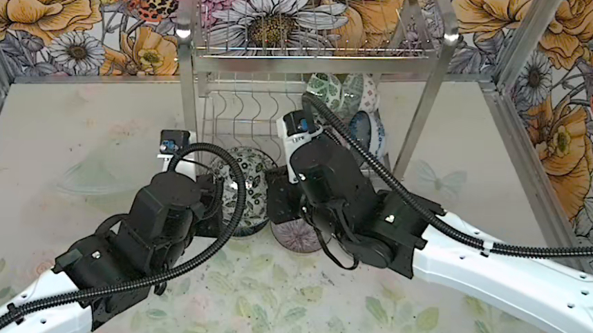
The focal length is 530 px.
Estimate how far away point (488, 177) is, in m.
1.07
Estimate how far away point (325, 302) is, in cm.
90.1
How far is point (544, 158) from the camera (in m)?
1.14
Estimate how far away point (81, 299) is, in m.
0.51
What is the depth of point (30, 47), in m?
1.19
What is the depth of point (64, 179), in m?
1.05
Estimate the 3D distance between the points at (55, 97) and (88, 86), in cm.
7.8
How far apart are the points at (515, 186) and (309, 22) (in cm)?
54.0
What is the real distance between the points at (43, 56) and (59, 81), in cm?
6.9
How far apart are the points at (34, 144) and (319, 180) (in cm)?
72.8
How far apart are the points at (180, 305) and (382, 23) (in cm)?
72.8
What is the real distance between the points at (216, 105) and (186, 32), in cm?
41.1
